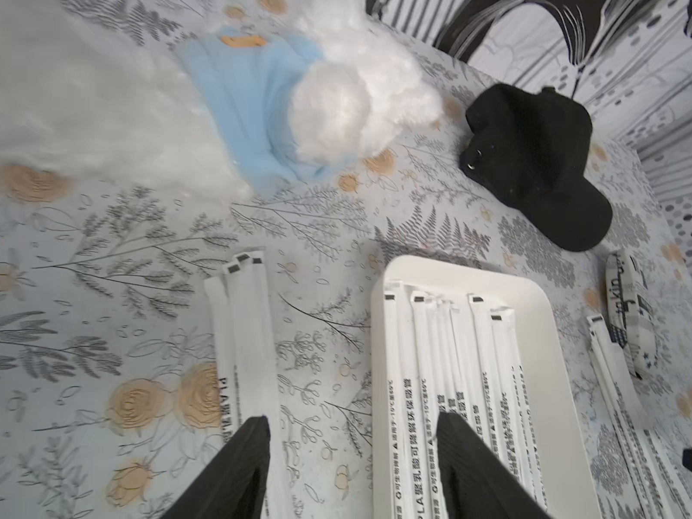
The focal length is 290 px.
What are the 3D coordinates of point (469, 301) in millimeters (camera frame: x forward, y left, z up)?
(291, -124, -39)

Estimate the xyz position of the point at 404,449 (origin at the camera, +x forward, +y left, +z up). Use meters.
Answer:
(0.218, -0.044, -0.134)

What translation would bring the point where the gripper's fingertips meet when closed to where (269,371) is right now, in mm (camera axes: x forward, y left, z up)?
(111, 55, -23)

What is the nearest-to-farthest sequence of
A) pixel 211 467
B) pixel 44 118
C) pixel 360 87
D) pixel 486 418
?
pixel 211 467, pixel 44 118, pixel 360 87, pixel 486 418

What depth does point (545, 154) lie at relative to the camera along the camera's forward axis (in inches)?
13.13

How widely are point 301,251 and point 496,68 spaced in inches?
18.57

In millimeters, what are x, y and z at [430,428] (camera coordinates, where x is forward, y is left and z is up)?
(87, -25, -47)

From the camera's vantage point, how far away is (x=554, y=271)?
1.215ft

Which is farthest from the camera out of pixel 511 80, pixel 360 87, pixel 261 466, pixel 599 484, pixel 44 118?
pixel 511 80

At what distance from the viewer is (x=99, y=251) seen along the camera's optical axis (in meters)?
0.199

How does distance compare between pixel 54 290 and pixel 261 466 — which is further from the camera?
pixel 54 290

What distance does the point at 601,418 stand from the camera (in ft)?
1.023

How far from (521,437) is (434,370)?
0.334ft

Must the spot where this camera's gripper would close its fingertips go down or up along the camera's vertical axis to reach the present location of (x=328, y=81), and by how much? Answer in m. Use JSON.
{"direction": "up", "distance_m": 0.134}

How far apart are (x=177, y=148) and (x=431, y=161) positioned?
285mm

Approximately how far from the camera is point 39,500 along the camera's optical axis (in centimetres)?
15.1

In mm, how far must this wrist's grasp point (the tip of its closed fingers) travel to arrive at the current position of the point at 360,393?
145

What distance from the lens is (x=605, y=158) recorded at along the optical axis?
1.781 ft

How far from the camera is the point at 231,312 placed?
209mm

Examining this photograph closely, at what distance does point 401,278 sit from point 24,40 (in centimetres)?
24.4

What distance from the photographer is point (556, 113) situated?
12.65 inches

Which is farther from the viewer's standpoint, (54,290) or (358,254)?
(358,254)

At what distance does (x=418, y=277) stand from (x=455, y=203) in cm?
12.8

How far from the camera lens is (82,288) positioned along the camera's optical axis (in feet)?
0.618

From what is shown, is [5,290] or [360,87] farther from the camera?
[5,290]

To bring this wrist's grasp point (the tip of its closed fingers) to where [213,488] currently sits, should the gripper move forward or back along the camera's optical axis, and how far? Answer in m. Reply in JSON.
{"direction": "back", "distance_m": 0.031}

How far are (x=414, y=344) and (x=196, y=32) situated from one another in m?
0.350
